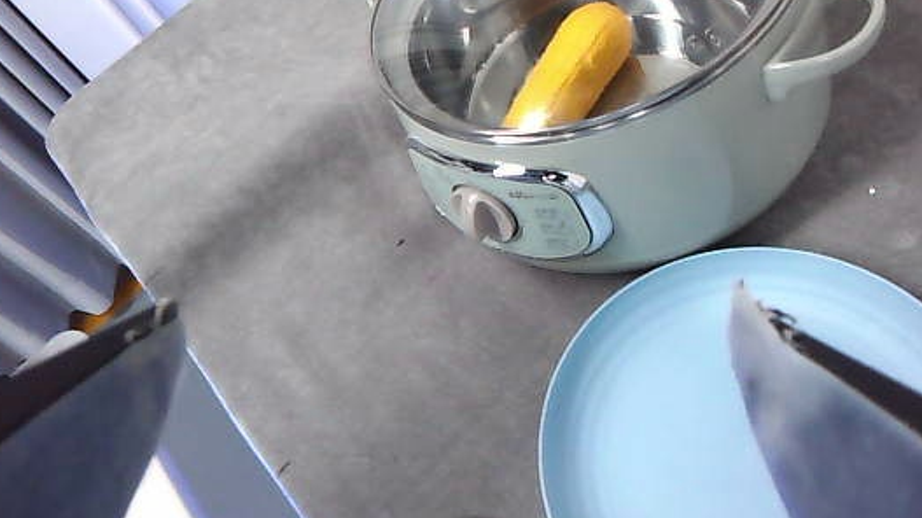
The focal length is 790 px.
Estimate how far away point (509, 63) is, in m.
0.535
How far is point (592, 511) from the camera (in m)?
0.377
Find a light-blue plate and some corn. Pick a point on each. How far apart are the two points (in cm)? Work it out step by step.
Light-blue plate: at (662, 499), depth ~ 37.3 cm
Corn: at (586, 49), depth ~ 46.1 cm
Difference in the image plane ~ 22.6 cm
Depth difference = 46.1 - 37.3 = 8.8 cm
Straight-line distance = sqrt(difference in the image plane**2 + depth difference**2) = sqrt(22.6**2 + 8.8**2) = 24.3 cm
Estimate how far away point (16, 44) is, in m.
1.382
